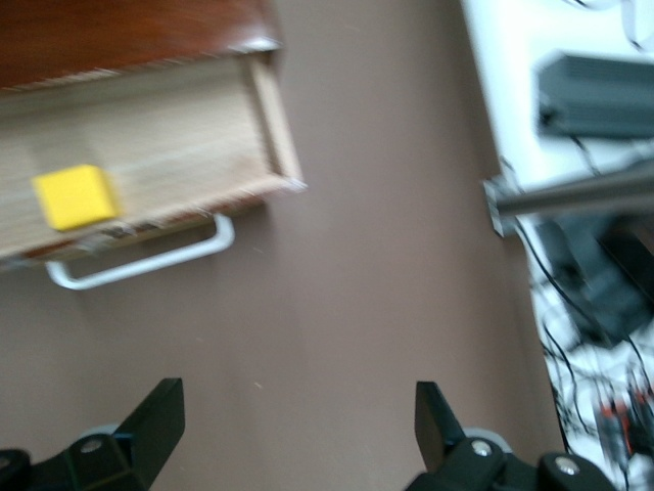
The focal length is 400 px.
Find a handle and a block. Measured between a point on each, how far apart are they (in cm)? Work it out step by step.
Handle: pixel (143, 264), depth ≈ 40.0 cm
Block: pixel (73, 195), depth ≈ 34.8 cm
Difference across the image ≈ 7.4 cm
Depth difference = 40.0 - 34.8 = 5.2 cm
Distance = √(difference across the image² + depth difference²) = √(7.4² + 5.2²) = 9.0 cm
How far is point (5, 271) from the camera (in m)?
0.487
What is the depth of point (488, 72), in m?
0.596
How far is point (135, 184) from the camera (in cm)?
40.8
